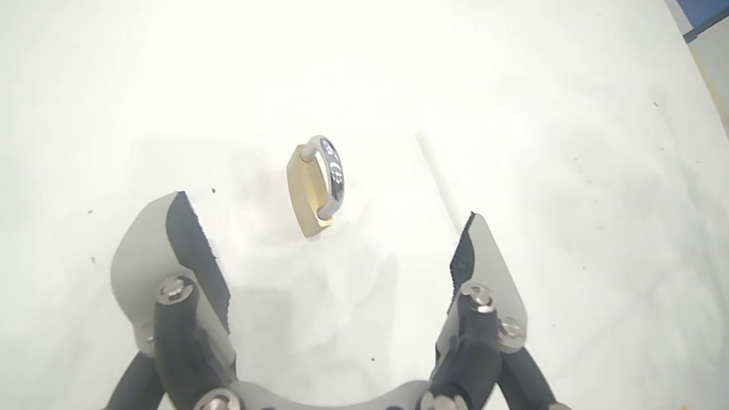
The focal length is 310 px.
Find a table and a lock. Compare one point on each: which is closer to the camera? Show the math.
Table: at (523, 61), depth ≈ 29.5 cm
Lock: at (314, 191), depth ≈ 16.7 cm
Compare the depths: 16.7 < 29.5
Closer: lock
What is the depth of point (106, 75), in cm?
17.2
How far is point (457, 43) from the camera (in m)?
0.270
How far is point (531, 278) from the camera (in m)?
0.230
